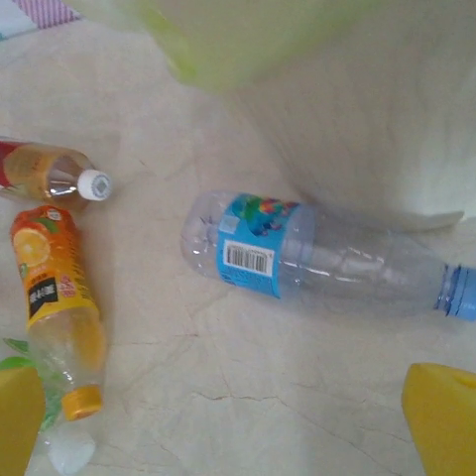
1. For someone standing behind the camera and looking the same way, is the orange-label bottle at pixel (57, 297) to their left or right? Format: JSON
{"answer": "left"}
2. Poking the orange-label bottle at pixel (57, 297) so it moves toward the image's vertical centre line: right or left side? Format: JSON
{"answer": "left"}
